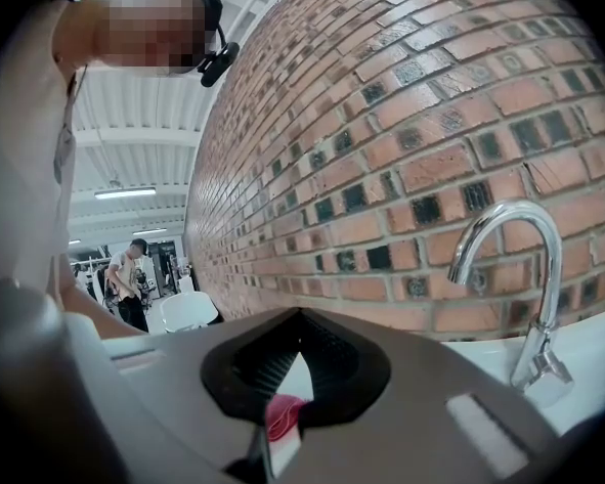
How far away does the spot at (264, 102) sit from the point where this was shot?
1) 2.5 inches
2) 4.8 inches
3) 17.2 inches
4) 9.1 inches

3)

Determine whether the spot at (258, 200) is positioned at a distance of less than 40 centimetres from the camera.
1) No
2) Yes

1)

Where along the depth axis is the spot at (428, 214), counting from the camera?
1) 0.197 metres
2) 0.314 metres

1)

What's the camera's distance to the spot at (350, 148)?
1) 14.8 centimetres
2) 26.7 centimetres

2)

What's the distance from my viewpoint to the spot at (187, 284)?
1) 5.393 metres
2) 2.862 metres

2)

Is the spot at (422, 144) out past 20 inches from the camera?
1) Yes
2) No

2)

